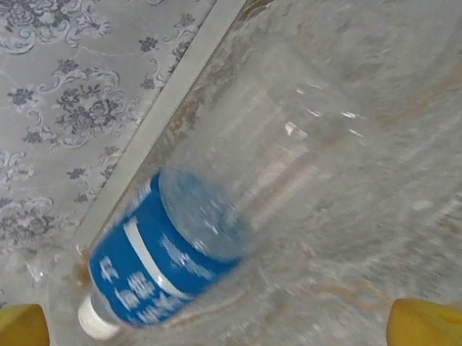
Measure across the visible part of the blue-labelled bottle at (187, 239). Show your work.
Real size ≈ 20.1 cm
Edge pixels: (100, 338), (326, 82)
Size in the image = √((326 - 100)² + (338 - 82)²) = 341 px
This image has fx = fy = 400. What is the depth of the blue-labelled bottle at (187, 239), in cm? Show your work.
Distance from the camera = focal length × real size / size in the image = 400 × 20.1 / 341 = 23.6 cm
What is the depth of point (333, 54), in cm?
20.4
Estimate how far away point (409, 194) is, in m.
0.180
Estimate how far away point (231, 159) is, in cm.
24.0
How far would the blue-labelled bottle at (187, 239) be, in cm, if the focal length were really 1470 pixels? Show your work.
Distance from the camera = focal length × real size / size in the image = 1470 × 20.1 / 341 = 86.6 cm
